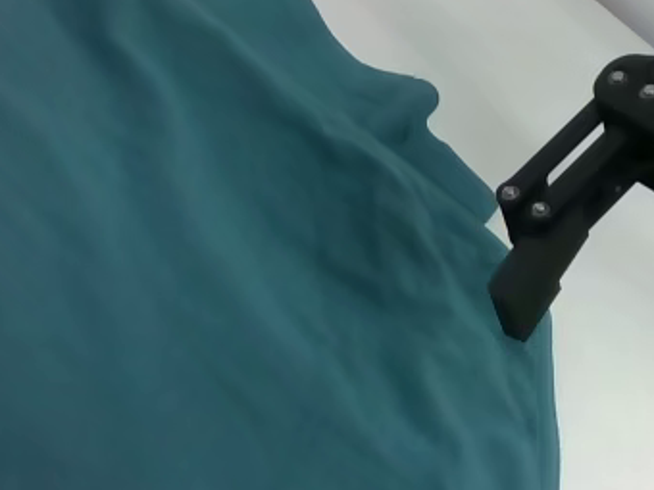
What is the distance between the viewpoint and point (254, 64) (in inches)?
17.64

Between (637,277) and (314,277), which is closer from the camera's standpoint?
(314,277)

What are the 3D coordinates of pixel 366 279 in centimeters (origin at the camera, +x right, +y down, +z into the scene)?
(1.4, 1.2, 41.6)

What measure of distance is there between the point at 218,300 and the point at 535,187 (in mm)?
117

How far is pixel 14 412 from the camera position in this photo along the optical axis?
30.8 centimetres

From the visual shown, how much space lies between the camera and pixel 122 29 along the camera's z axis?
0.43 m

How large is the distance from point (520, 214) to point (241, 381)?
0.344ft

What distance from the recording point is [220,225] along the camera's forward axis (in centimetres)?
39.8

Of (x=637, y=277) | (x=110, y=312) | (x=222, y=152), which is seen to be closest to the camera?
(x=110, y=312)

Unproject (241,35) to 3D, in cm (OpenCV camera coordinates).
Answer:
(-3.3, -8.2, 46.5)

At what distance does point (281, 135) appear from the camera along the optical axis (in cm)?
44.2

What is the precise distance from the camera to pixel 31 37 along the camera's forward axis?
414mm

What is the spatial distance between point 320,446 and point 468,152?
0.21m

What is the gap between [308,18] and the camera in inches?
19.69

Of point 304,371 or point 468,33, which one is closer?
point 304,371

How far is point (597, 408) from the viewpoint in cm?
44.2

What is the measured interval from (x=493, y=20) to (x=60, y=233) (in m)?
0.35

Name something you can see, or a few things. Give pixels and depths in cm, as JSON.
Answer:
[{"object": "shirt", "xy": [87, 314], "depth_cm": 34.3}]
